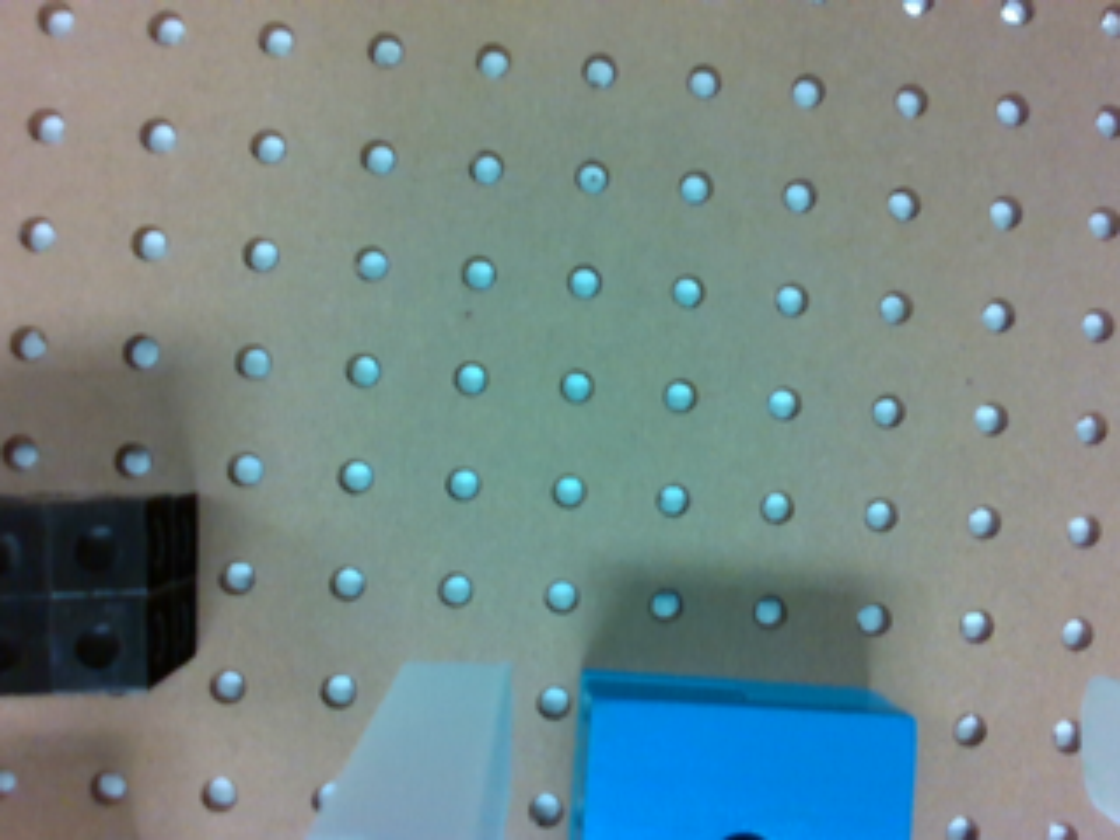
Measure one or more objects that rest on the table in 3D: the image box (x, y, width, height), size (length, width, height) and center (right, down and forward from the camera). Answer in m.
1. black plastic block: [49, 581, 147, 112], [0.020, 0.018, 0.039], [-0.091, 0.044, 0.232] m

